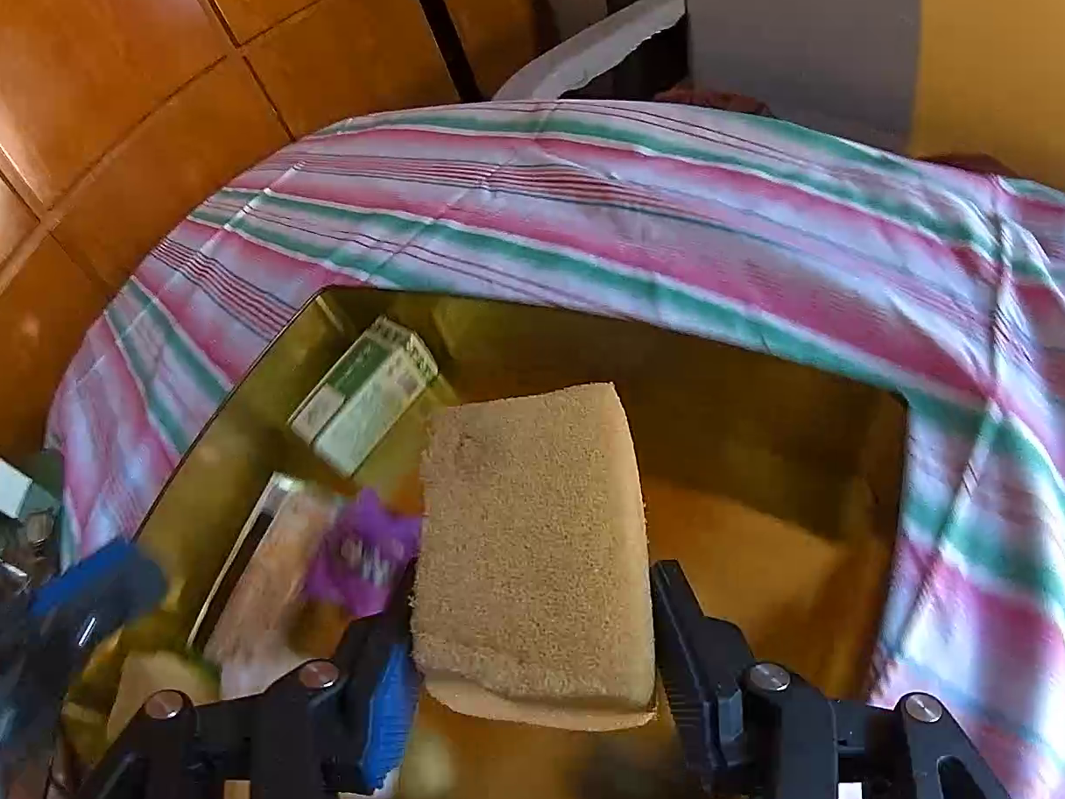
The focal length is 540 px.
Query: Someone faces the lens and wants the tan sponge. Starting from the purple snack packet located at (367, 550), which way should they reach, their right or left?
1: right
2: left
Result: 2
Query: Which way do you tap the tan sponge, left or right in this view, to close the gap between it and the purple snack packet located at (367, 550)?
1: left
2: right
Result: 1
